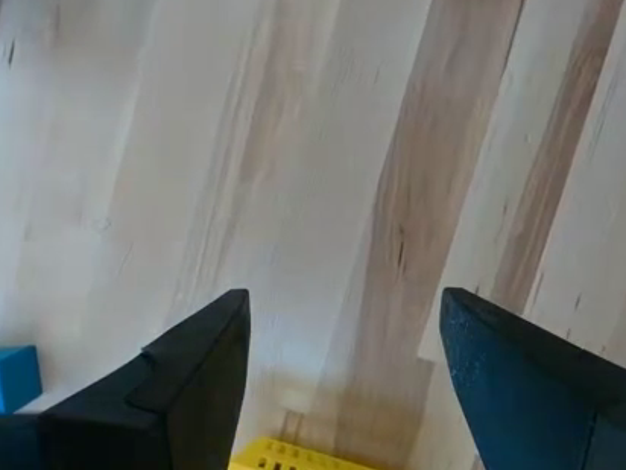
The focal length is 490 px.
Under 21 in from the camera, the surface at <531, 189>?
yep
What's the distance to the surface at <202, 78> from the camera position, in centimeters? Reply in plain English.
In camera coordinates, the surface at <202, 78> has a depth of 25.6 cm.
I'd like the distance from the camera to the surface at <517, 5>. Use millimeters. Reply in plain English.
The depth of the surface at <517, 5> is 240 mm.
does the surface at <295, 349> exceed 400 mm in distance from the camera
nope
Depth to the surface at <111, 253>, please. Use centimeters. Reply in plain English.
The surface at <111, 253> lies at roughly 26.7 cm from the camera.
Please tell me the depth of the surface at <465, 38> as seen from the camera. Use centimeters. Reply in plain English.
The surface at <465, 38> has a depth from the camera of 24.4 cm.
